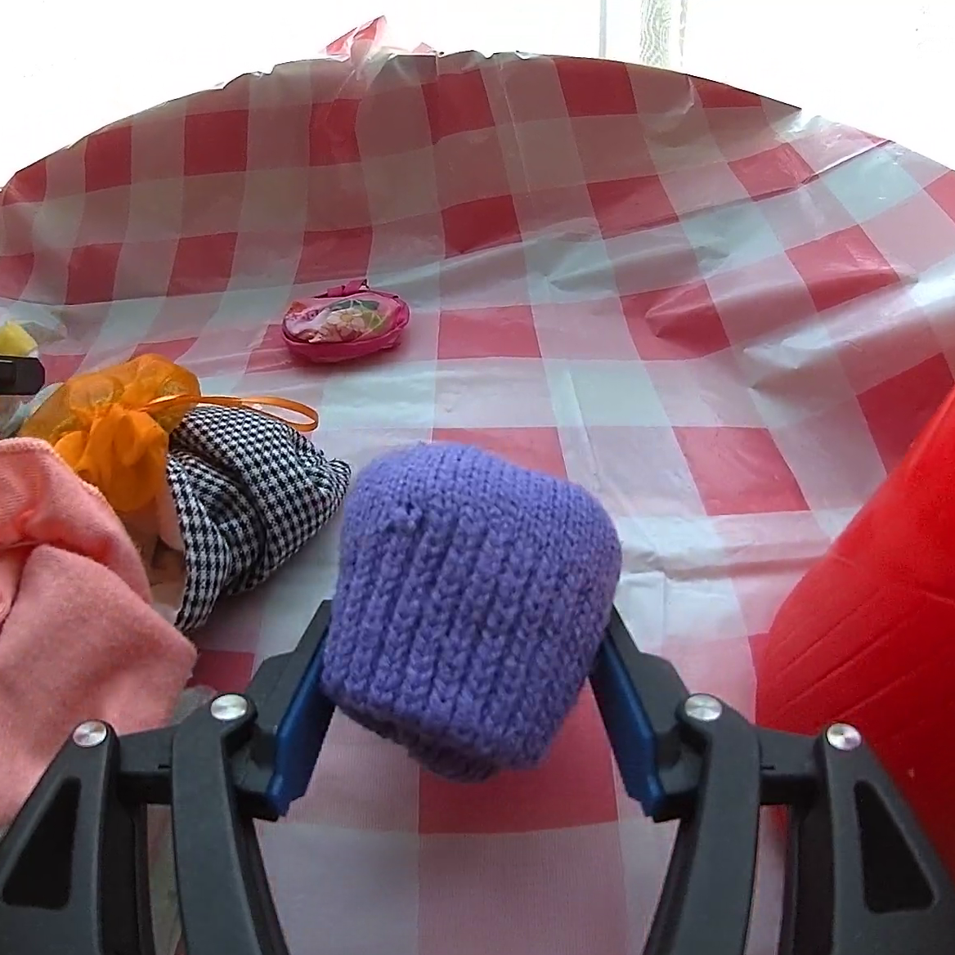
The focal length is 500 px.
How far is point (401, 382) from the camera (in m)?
0.25
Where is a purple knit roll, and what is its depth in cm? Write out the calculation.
Pixel: (481, 568)
Edge pixels: (340, 568), (592, 660)
Size in the image = sqrt((592 - 340)**2 + (660 - 568)**2) = 268 px
Actual size ~ 5.3 cm
Depth = focal length * actual size / size in the image = 500 * 5.3 / 268 = 9.9 cm
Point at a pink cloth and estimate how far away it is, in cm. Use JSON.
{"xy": [53, 638], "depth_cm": 7.4}
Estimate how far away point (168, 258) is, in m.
0.33
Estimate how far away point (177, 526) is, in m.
0.12
